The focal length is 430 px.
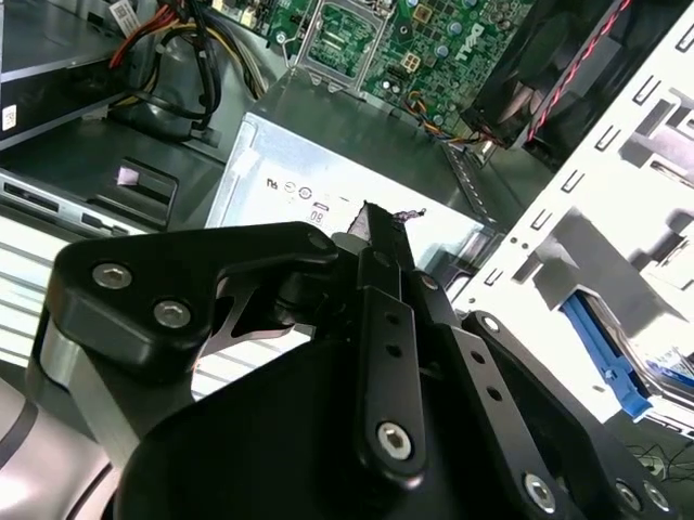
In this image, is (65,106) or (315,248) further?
(65,106)

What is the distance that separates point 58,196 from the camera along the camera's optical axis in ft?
0.701

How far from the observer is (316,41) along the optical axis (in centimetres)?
30.1

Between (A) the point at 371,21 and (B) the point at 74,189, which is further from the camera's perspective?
(A) the point at 371,21

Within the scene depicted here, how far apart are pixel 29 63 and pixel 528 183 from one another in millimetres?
271

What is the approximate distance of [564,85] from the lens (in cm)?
17.7

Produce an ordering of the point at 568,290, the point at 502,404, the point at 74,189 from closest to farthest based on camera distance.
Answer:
the point at 502,404 < the point at 74,189 < the point at 568,290

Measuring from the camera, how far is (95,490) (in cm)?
38.7

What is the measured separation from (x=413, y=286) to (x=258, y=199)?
0.406ft

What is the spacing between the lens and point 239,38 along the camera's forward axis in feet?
1.015

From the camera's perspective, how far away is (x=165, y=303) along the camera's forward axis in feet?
0.244

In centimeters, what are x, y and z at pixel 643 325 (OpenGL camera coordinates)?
(19.2, -4.4, -27.4)

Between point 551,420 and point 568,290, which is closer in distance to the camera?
point 551,420

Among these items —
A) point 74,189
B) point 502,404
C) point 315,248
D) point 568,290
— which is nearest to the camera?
point 502,404

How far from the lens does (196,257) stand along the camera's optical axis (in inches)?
3.49

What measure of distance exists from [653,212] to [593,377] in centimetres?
21.9

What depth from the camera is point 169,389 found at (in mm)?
73

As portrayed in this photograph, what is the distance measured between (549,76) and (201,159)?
26.2cm

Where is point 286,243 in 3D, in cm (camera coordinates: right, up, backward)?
(-1.5, 0.4, -10.7)

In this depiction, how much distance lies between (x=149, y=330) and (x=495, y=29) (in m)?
0.317

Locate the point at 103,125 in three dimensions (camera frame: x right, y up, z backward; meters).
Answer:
(-0.186, 0.102, -0.327)

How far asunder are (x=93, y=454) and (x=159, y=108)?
12.70 inches

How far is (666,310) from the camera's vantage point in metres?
0.268
